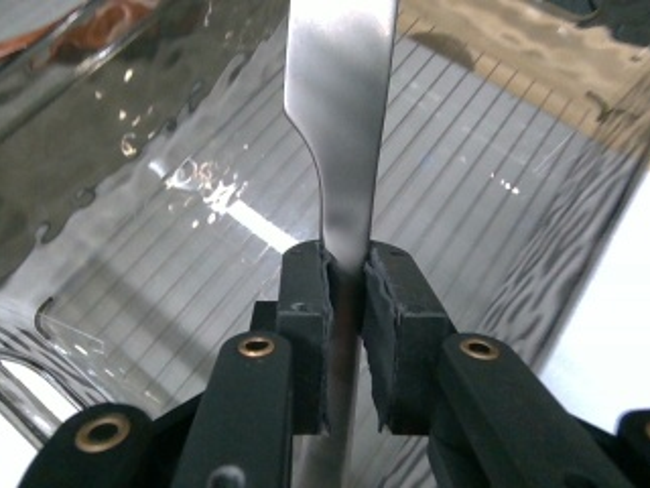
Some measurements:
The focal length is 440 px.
How far from the camera would you say the point at (559, 161) is? Tell me briefly. Its depth is about 0.217 meters.
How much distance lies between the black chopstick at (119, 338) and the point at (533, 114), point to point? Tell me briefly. I don't see a black chopstick.
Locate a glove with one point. I don't see any glove in this image.
Is the point at (258, 35) more than 0.1 meters from where the picture was taken? Write 1 for yes and 0 for no. 1
